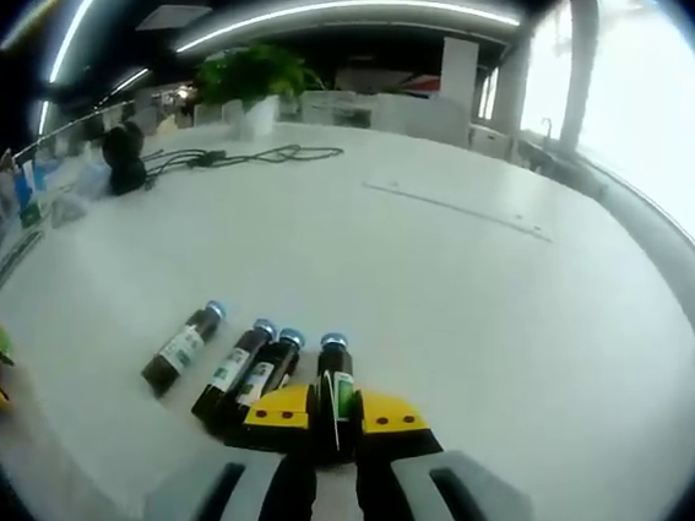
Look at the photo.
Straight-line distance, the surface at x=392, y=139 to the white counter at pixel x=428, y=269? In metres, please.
0.680 metres

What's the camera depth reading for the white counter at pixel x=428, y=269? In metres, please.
0.217 metres

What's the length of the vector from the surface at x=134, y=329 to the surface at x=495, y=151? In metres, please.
2.843 metres

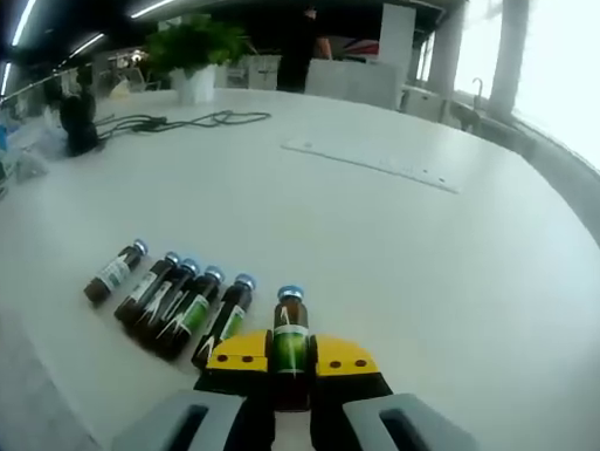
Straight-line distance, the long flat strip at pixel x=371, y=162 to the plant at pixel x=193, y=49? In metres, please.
0.629 metres

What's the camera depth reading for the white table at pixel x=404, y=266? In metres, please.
0.199 metres

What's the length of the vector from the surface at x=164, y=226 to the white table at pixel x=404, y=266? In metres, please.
0.227 metres

